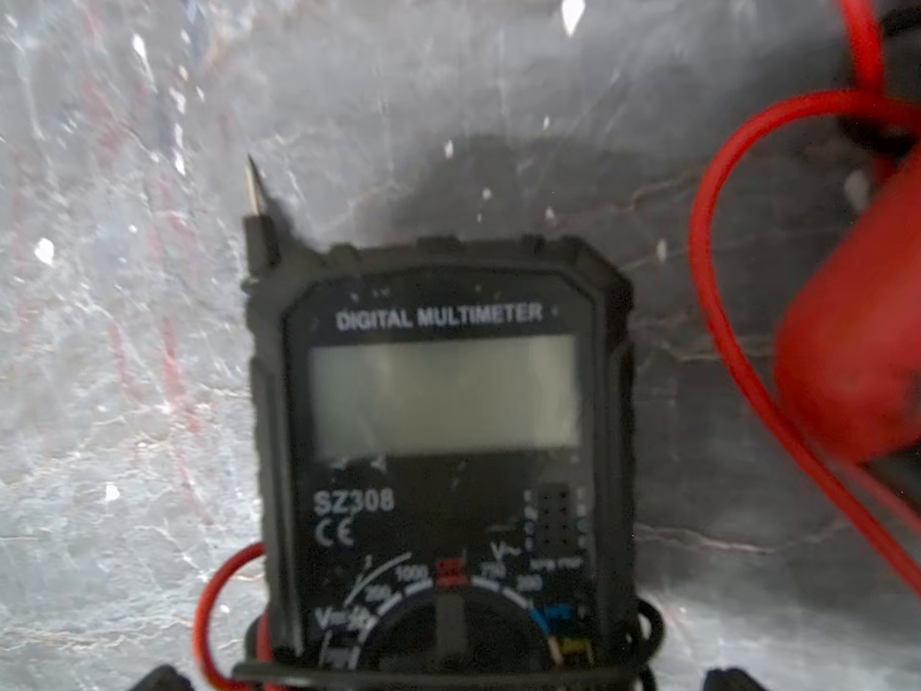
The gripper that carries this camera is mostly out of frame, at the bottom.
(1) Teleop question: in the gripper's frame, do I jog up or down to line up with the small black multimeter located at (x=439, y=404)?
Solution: up
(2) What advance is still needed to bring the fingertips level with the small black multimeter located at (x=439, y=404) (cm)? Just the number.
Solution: 1.3
